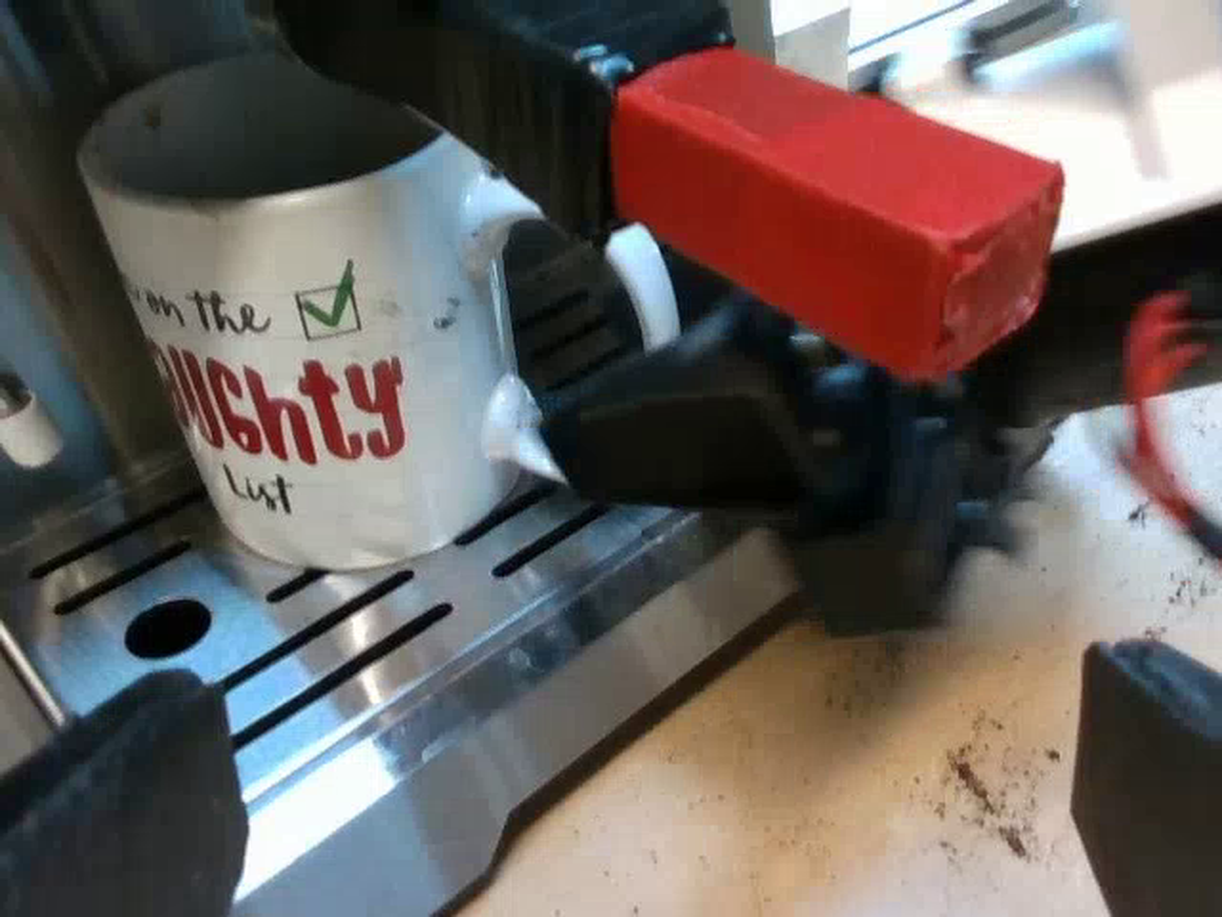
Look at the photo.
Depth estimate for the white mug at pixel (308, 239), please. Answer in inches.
Depth: 8.6 in.
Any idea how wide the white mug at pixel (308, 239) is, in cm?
Close to 8.0 cm.
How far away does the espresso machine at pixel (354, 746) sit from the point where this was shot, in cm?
23.4 cm, roughly.
